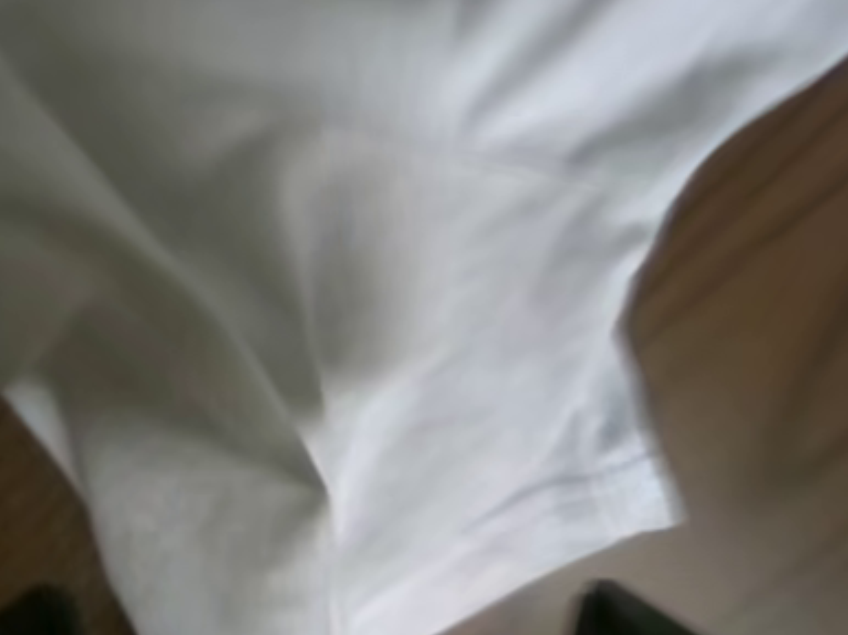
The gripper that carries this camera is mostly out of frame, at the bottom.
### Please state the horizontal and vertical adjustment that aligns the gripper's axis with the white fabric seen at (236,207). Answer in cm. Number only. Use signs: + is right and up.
-1.5, 4.1

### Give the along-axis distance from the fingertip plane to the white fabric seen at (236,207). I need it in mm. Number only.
56

